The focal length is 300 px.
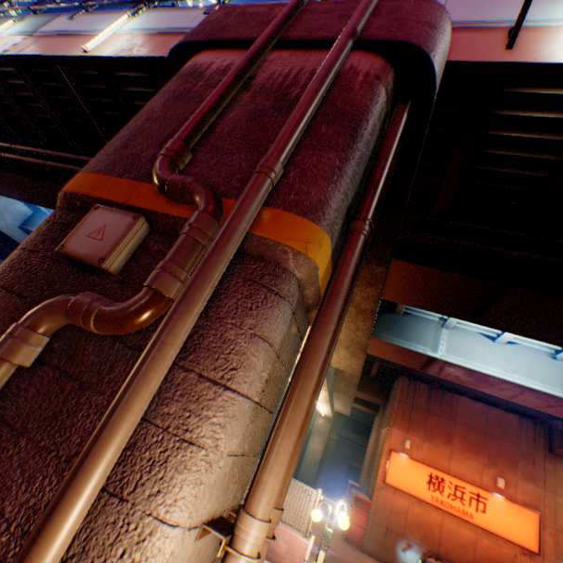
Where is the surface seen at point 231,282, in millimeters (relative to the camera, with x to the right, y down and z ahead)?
(-407, 11, 2390)

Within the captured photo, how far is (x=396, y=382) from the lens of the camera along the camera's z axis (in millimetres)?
18313

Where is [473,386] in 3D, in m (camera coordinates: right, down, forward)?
(7.66, 4.19, 11.80)

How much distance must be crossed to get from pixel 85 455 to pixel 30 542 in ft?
1.28

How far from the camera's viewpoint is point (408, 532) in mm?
14281

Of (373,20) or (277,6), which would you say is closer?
(373,20)

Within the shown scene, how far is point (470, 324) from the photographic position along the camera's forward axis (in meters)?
10.8

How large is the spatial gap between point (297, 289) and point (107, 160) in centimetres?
281

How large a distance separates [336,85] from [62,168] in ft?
37.6

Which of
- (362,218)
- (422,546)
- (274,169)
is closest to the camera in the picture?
(274,169)

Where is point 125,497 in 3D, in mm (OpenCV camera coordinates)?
(-923, 1276, 1748)

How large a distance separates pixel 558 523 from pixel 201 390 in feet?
67.1

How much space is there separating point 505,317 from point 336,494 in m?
35.5

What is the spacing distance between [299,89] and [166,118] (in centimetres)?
170

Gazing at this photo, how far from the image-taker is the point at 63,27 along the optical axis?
8.78 meters

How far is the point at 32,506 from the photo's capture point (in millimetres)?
1802

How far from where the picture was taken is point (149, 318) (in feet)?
6.78

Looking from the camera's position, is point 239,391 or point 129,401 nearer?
point 129,401

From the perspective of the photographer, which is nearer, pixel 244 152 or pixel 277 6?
pixel 244 152

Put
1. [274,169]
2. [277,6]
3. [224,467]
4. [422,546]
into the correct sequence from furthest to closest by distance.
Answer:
[422,546] > [277,6] > [274,169] > [224,467]

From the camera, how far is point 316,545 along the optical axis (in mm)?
11852

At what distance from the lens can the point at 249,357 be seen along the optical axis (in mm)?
2153

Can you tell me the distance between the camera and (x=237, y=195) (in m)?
2.81
